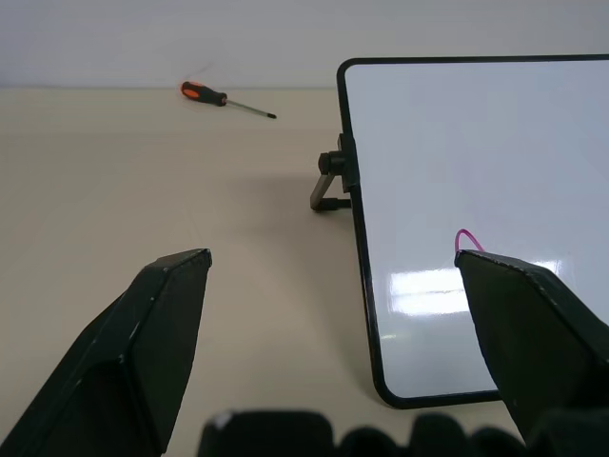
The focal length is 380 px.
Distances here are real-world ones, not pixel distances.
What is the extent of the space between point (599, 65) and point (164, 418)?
1.085 feet

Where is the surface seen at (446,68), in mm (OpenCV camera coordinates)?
(93, -107, 243)

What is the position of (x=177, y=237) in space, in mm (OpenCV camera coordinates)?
(-107, 6, 315)

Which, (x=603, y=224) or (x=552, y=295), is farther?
(x=603, y=224)

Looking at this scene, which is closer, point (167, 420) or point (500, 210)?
point (167, 420)

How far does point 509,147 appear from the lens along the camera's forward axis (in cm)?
23.6

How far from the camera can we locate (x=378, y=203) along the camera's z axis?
0.734 ft

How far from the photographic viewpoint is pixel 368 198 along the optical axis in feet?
0.73

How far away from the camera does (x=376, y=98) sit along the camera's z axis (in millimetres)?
236

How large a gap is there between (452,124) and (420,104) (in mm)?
24

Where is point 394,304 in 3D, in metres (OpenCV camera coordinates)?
(0.051, 0.042, 0.212)

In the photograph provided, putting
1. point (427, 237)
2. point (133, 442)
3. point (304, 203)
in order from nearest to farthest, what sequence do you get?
point (133, 442) → point (427, 237) → point (304, 203)

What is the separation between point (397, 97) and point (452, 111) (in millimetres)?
37

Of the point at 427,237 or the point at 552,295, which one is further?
the point at 427,237

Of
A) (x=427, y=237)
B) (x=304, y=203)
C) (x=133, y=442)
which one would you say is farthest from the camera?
(x=304, y=203)

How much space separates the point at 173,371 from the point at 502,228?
21.2cm

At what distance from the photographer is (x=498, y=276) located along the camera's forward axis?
0.08 m

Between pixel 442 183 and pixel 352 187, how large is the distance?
0.182 ft

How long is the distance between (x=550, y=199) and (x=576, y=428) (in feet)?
0.72

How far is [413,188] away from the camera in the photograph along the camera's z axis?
226 millimetres

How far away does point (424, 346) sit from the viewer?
0.21 m

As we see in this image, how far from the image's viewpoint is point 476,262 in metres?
0.09

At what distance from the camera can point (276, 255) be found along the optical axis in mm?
298
